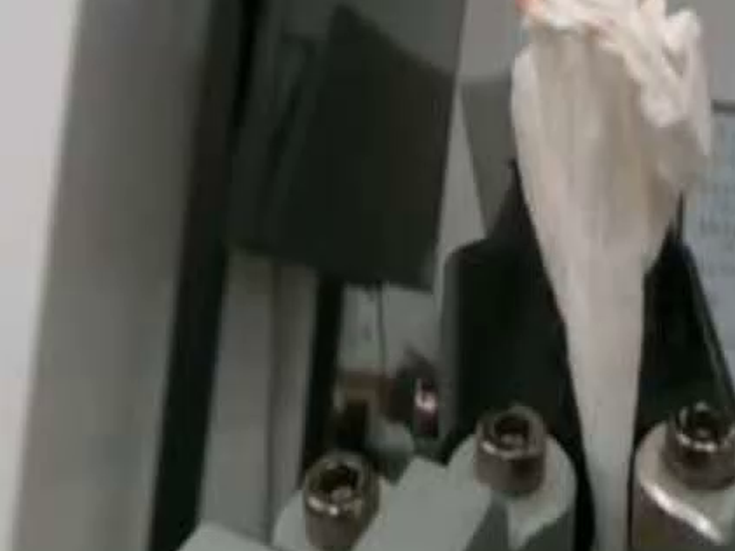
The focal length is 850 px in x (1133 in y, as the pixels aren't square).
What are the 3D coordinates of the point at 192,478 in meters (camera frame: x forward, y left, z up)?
(0.915, 0.177, -0.157)

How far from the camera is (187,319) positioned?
0.912 metres

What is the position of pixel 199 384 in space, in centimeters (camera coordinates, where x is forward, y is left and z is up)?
(91.4, 17.1, -8.4)

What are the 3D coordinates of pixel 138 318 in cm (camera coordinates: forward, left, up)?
(100.7, 25.6, -3.5)

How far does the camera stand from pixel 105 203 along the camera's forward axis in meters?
0.923

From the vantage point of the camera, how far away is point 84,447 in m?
0.942

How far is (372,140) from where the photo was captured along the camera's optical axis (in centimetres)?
116.0

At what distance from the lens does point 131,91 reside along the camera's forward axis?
94.4 cm

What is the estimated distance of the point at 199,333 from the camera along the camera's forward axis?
2.989ft

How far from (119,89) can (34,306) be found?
0.193 m

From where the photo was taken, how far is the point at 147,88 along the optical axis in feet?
3.179

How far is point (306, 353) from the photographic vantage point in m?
1.490

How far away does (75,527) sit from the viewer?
94.5 cm
